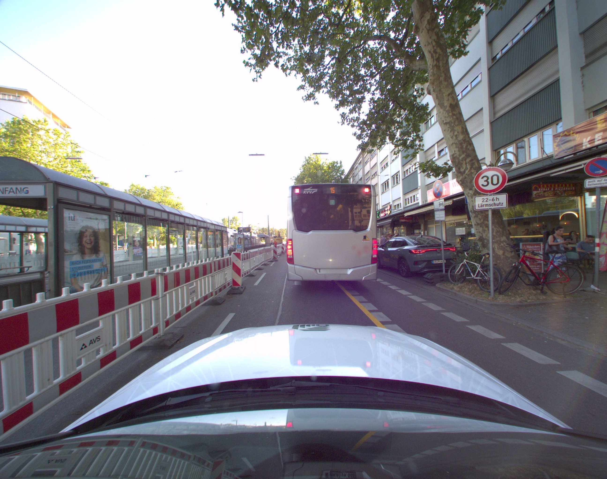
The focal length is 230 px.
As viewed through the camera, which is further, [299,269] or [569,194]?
[569,194]

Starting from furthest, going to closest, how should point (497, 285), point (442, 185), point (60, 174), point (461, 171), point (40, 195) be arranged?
1. point (442, 185)
2. point (461, 171)
3. point (497, 285)
4. point (60, 174)
5. point (40, 195)

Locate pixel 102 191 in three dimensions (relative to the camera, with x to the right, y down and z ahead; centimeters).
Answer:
(-513, -115, 567)

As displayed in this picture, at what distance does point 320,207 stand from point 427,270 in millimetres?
4832

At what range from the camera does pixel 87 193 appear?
5.09m

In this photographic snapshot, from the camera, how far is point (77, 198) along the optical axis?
15.8 feet

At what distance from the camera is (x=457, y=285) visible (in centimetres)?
646

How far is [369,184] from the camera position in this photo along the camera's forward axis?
622 centimetres

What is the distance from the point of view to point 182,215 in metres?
9.68

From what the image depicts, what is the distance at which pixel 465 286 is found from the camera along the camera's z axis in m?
6.15

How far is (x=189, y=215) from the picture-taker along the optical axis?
10.9 meters

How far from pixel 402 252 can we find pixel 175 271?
7729 millimetres

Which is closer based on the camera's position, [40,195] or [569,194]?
[40,195]

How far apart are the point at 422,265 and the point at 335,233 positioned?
3.94 metres

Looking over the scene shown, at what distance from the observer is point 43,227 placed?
12.2 metres

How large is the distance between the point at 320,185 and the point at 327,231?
1.25 metres

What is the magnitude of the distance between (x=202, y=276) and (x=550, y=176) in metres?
12.3

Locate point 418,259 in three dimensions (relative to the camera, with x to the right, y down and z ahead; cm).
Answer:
(397, 78, 815)

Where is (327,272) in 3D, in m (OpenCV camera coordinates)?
(0.53, 0.93, 6.20)

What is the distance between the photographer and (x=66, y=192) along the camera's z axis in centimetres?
457

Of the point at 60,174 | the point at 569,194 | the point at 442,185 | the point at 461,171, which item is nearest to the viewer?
the point at 60,174

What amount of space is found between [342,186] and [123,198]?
6106 millimetres

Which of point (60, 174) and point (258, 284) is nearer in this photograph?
point (60, 174)
